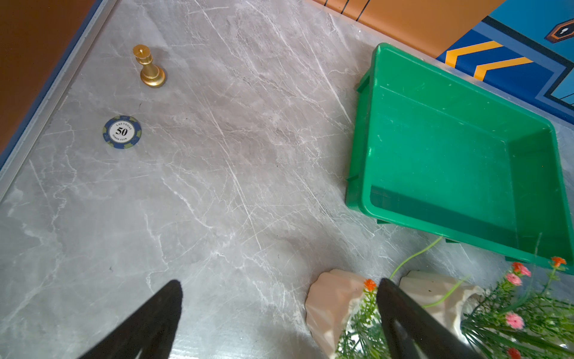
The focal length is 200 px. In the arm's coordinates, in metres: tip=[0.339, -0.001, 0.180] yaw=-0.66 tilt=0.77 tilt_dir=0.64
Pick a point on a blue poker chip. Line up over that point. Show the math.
Blue poker chip: at (121, 131)
Spot straight below the gripper: (247, 256)
Offset right in the picture ~ -0.159 m
Offset up in the picture ~ 0.139 m
Picture right, in the arm's axes = (cos(yaw), sin(yaw)) = (cos(-0.66), sin(-0.66)) = (0.790, -0.613)
Picture up, in the arm's axes = (-sin(yaw), cos(yaw)) = (0.613, 0.790)
Move = offset right * picture right + offset up * picture up = -0.159 * (0.790, -0.613) + 0.139 * (0.613, 0.790) = (-0.040, 0.207) m
New position = tip + move = (0.339, -0.001) + (-0.040, 0.207) = (0.299, 0.206) m
Distance to move = sqrt((-0.040)**2 + 0.207**2) = 0.211 m
Lined up before moving (within 0.02 m)? 0.211 >= 0.02, so no
